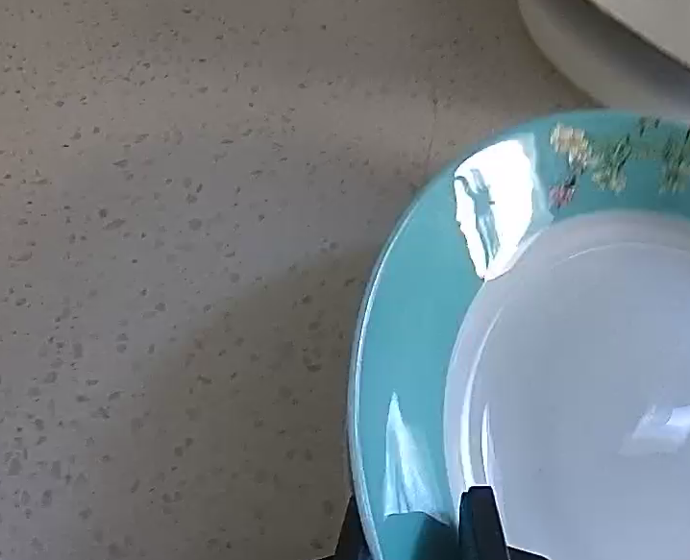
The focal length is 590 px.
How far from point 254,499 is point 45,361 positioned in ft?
0.227

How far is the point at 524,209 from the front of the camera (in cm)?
16.3

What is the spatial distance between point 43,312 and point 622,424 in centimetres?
16.8

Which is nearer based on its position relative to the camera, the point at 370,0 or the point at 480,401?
the point at 480,401

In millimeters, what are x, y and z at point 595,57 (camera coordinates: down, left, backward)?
(-91, -94, -210)

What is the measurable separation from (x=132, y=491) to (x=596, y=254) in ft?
0.487

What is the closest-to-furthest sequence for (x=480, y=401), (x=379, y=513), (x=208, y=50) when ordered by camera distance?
(x=379, y=513)
(x=480, y=401)
(x=208, y=50)

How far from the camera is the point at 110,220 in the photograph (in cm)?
17.4

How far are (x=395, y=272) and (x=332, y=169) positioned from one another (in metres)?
0.079

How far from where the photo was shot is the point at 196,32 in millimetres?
222

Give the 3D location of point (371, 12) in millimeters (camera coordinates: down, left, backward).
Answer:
(-120, -8, -247)

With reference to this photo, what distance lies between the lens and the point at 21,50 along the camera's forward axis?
20.5 cm

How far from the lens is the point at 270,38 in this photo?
22.6 centimetres

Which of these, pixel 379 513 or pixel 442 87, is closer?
pixel 379 513

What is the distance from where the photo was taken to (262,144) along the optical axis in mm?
199

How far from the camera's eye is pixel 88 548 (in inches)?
5.01

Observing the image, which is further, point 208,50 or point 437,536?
point 208,50

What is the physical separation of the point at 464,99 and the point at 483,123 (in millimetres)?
14

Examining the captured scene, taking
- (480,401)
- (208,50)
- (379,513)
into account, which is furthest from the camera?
(208,50)

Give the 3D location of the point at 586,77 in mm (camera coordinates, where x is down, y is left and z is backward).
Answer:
(-87, -96, -223)

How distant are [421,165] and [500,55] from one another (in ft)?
0.286

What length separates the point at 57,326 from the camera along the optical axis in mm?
155

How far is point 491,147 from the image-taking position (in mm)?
151
